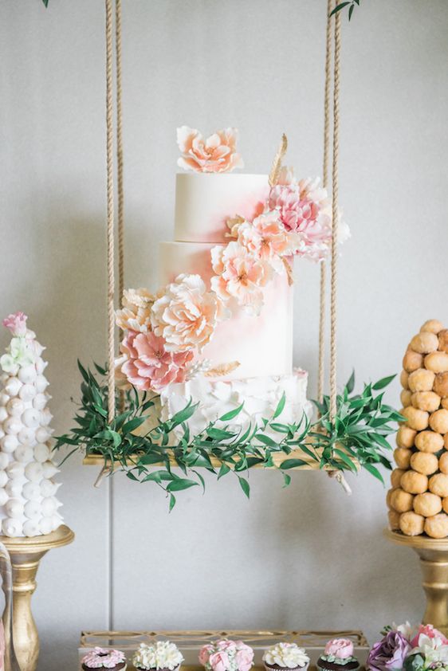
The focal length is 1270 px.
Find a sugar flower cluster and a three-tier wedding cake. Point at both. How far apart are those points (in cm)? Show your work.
Sugar flower cluster: pixel (231, 264), depth ≈ 198.1 cm
Three-tier wedding cake: pixel (227, 288), depth ≈ 197.6 cm
Offset across the image ≈ 3.8 cm
Depth offset = 198.1 - 197.6 = 0.5 cm
Total distance = √(offset across the image² + depth offset²) = √(3.8² + 0.5²) = 3.8 cm
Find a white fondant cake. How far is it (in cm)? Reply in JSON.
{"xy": [242, 327], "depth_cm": 202.3}
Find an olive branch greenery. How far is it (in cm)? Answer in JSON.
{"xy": [226, 437], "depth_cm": 199.3}
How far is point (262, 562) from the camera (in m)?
2.483
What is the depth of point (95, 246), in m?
2.449
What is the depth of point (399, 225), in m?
2.476
